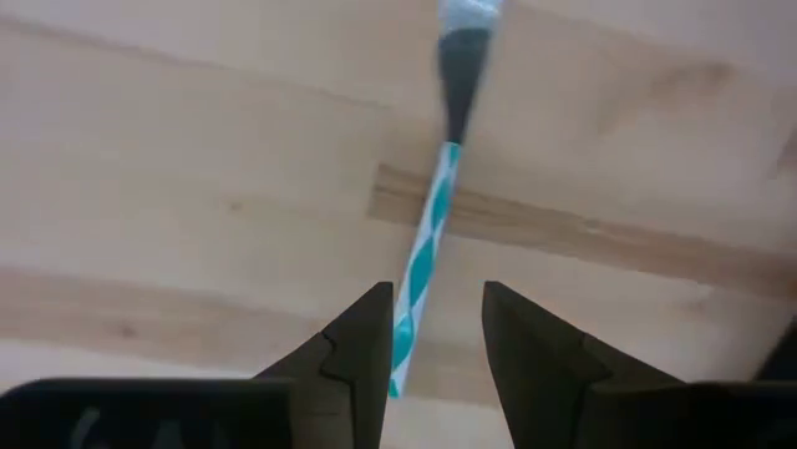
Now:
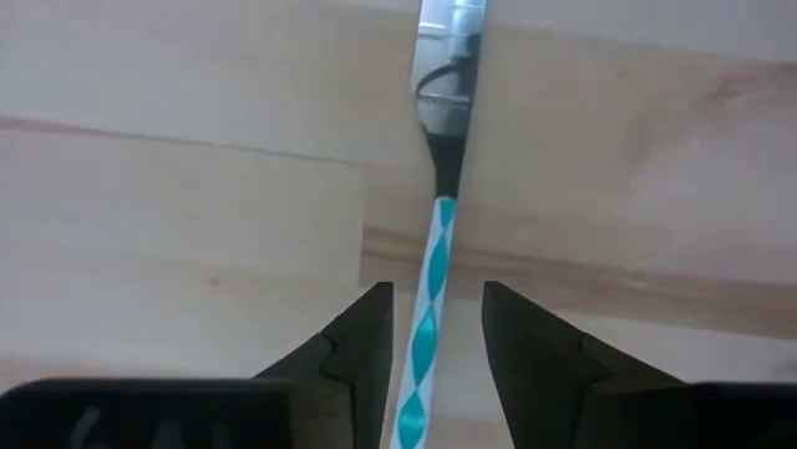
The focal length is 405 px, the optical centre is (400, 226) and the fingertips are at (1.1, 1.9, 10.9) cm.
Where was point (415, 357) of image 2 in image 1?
[412, 278]
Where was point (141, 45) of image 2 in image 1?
out of view
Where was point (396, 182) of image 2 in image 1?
[412, 126]
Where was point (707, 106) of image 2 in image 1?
[662, 90]
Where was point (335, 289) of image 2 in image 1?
[345, 221]
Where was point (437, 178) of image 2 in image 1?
[448, 126]
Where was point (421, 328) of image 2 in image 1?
[421, 255]
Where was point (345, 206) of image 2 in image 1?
[364, 143]
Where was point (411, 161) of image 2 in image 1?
[427, 107]
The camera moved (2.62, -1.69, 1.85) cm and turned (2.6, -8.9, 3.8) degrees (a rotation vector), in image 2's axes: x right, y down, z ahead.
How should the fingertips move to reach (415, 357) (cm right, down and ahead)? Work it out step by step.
Match in image 1: (412, 278)
Lens distortion: small
Without the rotation = (412, 278) rotated by (-2.6, 8.9, -3.8) degrees = (480, 295)
Disparity in x = 480 - 415 = 65 px
Pixels from centre = 480 - 400 = 80 px
Depth = (focal length * move right - pixels from centre * move ahead) / disparity = (405 * 2.62 - 80 * 1.85) / 65 = (1061.1 - 148) / 65 = 913.1 / 65 = 14.0 cm
Right of the camera = (x - centre x) * depth / focal length = (415 - 400) * 14.0 / 405 = 0.5 cm
Down from the camera = (y - centre y) * depth / focal length = (357 - 226) * 14.0 / 405 = 4.5 cm
Offset = (right, down, depth) - fingertips = (0.5, 4.5, 14.0) - (1.1, 1.9, 10.9) = (-0.6, 2.6, 3.1) cm
Is that point where the fingertips would close? no
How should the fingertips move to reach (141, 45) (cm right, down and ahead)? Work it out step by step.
Match in image 1: out of view, so can't triangulate
Estimated depth ~ 11.6 cm
Right of the camera = (x - centre x) * depth / focal length = (141 - 400) * 11.6 / 405 = -7.4 cm
Down from the camera = (y - centre y) * depth / focal length = (45 - 226) * 11.6 / 405 = -5.2 cm
Offset = (right, down, depth) - fingertips = (-7.4, -5.2, 11.6) - (1.1, 1.9, 10.9) = (-8.5, -7.1, 0.7) cm
Is that point where the fingertips would close? no
